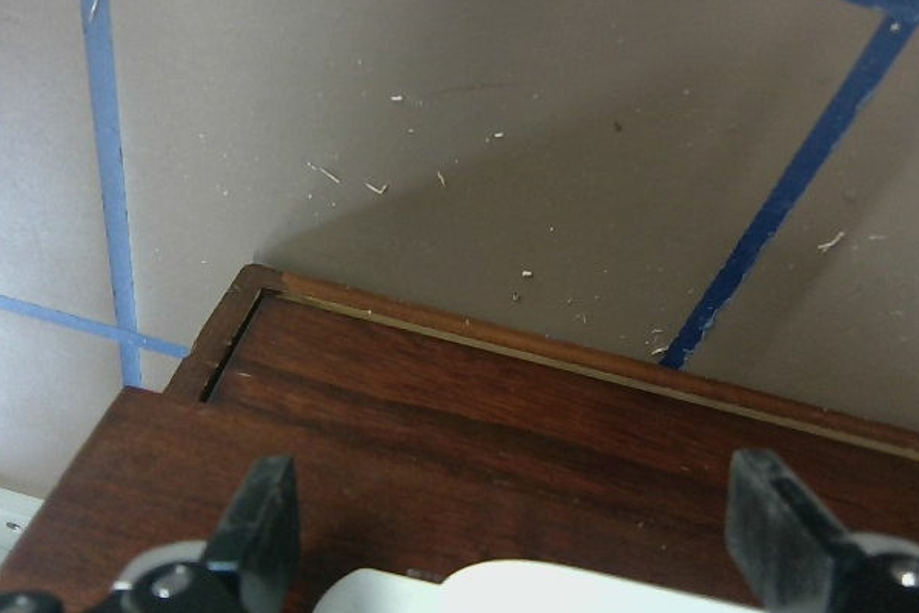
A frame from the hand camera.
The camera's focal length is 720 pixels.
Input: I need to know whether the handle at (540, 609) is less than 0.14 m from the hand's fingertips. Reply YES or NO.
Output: YES
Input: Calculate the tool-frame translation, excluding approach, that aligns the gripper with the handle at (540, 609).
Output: right 0.010 m / down 0.054 m
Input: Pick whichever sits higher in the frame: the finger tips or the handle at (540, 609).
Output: the finger tips
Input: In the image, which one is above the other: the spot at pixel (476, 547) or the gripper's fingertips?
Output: the gripper's fingertips
